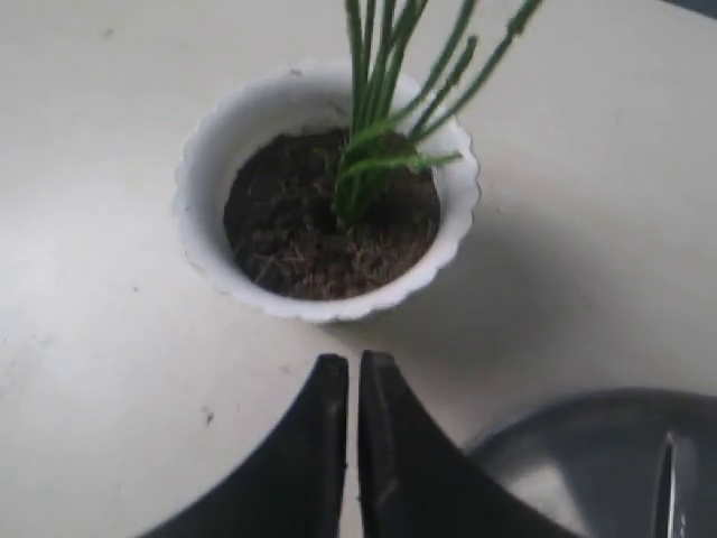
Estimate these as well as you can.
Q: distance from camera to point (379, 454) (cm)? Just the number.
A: 7.9
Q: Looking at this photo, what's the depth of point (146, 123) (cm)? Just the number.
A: 34.1
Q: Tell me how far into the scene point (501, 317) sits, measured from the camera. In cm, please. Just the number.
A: 28.0
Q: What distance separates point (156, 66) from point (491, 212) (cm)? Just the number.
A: 23.2
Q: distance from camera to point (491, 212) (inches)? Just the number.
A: 11.9
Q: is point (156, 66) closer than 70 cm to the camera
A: Yes.
